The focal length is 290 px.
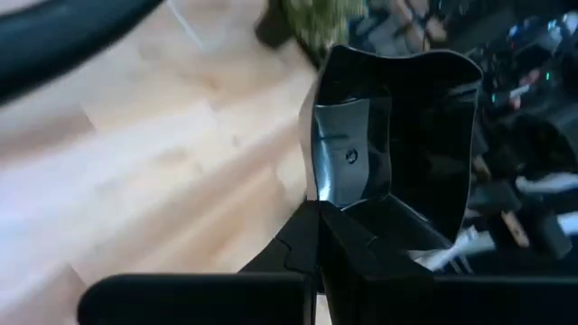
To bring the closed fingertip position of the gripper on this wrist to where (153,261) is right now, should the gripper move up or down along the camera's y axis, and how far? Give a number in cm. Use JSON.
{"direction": "down", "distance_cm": 7.6}

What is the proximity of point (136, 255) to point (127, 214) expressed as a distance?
4.2 centimetres

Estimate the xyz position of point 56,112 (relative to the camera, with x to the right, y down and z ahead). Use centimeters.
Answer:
(-22.8, -5.2, 28.1)

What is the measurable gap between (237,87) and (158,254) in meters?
0.281

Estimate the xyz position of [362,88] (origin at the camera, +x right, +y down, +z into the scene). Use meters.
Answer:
(0.034, -0.037, 0.138)

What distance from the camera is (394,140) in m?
0.154

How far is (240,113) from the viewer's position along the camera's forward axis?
45.1cm

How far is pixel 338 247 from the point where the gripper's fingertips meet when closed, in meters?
0.035

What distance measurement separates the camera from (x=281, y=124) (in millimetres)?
507

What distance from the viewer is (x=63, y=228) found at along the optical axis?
0.819ft

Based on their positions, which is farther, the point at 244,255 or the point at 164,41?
the point at 164,41

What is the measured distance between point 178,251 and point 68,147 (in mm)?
146

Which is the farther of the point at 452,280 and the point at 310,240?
the point at 310,240

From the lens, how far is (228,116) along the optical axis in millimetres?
431

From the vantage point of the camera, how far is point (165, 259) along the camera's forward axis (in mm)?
295

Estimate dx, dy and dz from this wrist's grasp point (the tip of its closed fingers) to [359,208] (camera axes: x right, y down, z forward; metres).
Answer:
(0.025, 0.002, 0.038)

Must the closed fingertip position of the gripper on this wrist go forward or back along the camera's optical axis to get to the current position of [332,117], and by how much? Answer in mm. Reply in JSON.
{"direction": "forward", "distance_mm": 29}

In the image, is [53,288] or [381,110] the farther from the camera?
[53,288]

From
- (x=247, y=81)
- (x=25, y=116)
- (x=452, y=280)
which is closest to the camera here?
(x=452, y=280)

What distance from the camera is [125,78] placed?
0.345 m

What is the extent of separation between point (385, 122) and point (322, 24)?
0.372 meters

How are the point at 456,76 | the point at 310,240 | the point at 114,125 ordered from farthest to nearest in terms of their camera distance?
the point at 114,125 → the point at 456,76 → the point at 310,240

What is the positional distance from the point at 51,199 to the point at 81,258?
0.058 meters

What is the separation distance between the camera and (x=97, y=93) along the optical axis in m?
0.315

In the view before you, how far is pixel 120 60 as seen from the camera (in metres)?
0.349

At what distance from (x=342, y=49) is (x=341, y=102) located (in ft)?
0.096

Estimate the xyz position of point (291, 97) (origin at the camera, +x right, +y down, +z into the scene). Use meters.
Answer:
(0.000, -0.131, 0.561)
